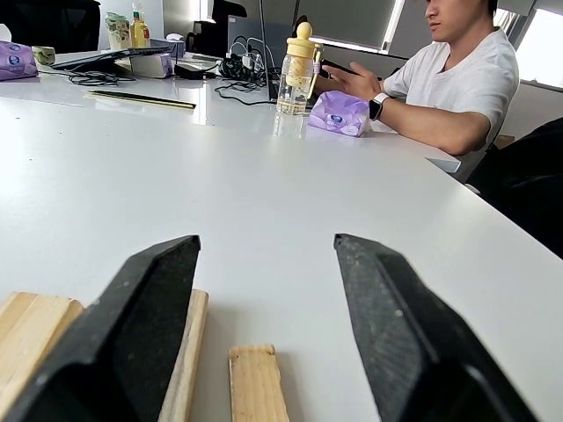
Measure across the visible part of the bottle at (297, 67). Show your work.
Real size: about 7.2 cm
Edge pixels: (282, 65), (312, 70)
Size in pixels = sqrt((312 - 282)^2 + (70 - 65)^2) = 30 px
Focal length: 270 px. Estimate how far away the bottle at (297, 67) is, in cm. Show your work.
Distance from the camera = focal length * real size / size in pixels = 270 * 7.2 / 30 = 64.8 cm
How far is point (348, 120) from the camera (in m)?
0.550
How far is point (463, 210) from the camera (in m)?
0.328
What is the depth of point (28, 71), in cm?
56.7
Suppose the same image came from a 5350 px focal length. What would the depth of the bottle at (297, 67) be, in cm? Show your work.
Distance from the camera = focal length * real size / size in pixels = 5350 * 7.2 / 30 = 1284.0 cm
